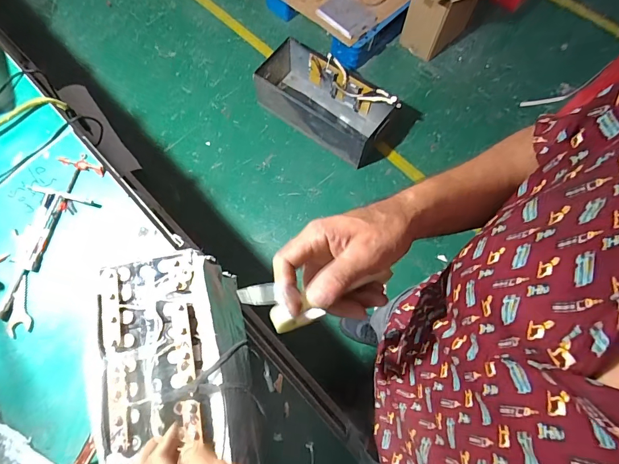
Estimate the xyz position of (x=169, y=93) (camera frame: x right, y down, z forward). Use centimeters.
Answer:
(-68.4, -67.7, 175.2)

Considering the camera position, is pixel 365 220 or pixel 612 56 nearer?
pixel 365 220

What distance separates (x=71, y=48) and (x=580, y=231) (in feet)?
7.757

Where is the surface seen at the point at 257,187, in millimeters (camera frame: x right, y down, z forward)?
(-236, -197, 1638)

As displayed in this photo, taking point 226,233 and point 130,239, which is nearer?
point 130,239

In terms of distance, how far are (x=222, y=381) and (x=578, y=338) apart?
377 mm

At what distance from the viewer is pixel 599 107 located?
31.9 cm

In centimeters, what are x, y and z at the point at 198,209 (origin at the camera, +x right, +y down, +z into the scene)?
(-48.0, -9.8, 156.1)

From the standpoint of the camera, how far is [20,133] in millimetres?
805

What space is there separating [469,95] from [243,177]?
112.3 cm

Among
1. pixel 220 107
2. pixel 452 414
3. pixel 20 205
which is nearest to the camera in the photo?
pixel 452 414

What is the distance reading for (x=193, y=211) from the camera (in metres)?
1.544

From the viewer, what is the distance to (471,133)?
68.68 inches

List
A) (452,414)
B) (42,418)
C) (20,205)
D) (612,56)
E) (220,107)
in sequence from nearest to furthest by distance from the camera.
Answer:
(452,414) → (42,418) → (20,205) → (220,107) → (612,56)

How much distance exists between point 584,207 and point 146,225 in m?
0.723

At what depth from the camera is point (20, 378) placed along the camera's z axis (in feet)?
2.180

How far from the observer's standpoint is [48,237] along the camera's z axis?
2.410ft

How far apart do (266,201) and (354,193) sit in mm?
385

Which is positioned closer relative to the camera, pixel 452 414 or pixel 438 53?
pixel 452 414

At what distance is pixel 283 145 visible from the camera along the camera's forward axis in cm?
168.0

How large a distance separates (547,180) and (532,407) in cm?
18.5

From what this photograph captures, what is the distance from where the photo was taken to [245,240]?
1.549 meters

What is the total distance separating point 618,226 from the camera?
0.220 m
